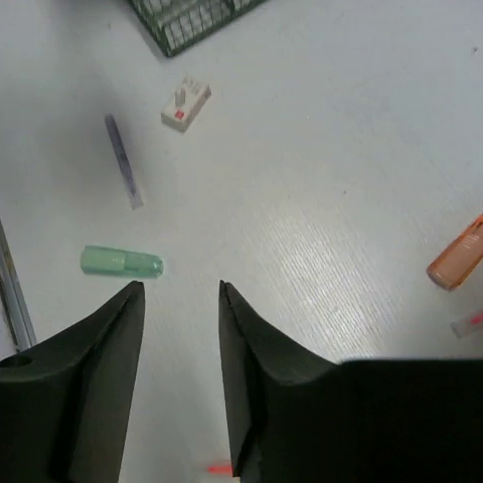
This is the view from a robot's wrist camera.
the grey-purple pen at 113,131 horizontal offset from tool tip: left 92mm
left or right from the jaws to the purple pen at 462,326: right
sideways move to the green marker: left 94mm
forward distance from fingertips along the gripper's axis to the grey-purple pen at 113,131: 303mm
